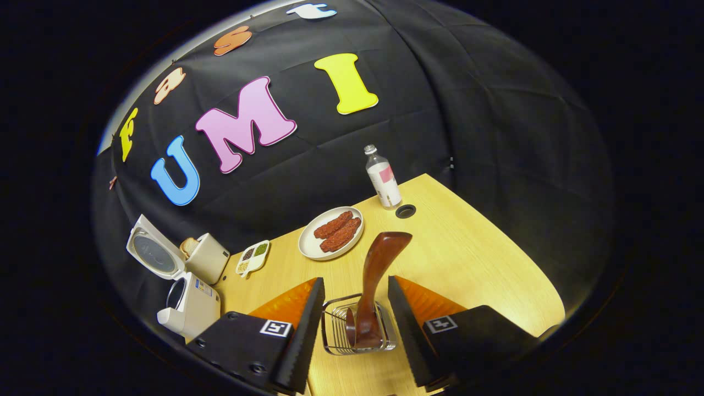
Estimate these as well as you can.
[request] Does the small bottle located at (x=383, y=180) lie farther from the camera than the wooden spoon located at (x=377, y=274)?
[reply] Yes
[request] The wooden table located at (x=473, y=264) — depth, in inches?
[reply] 9.0 in.
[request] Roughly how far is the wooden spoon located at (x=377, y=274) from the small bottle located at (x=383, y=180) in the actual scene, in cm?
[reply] Just about 31.3 cm.
